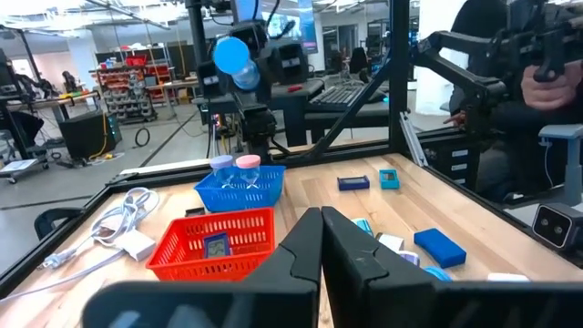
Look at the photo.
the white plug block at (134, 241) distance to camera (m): 0.467
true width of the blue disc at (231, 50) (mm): 46
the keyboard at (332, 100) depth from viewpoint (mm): 1066
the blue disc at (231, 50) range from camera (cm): 39.9
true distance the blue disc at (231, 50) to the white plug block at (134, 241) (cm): 33.2
